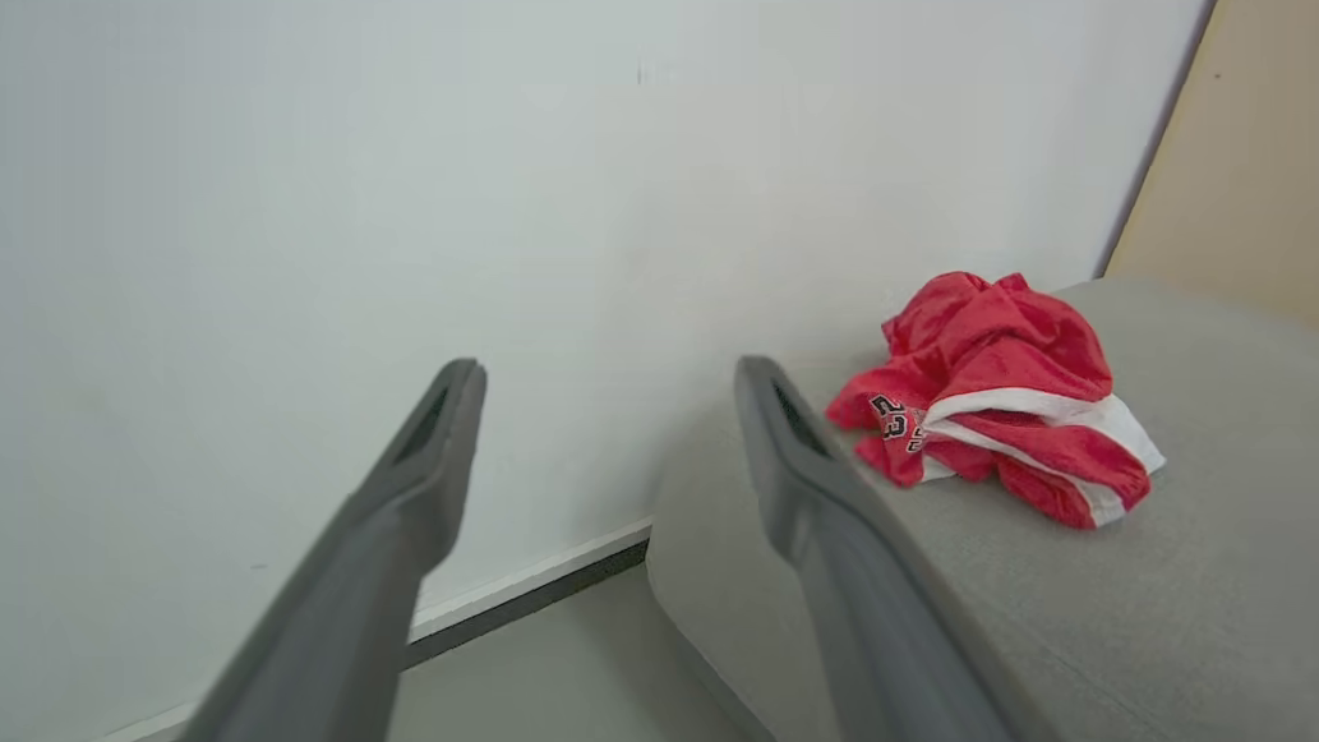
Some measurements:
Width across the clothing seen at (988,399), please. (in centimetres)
around 15.1 centimetres
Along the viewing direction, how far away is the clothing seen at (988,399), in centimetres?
around 45.3 centimetres
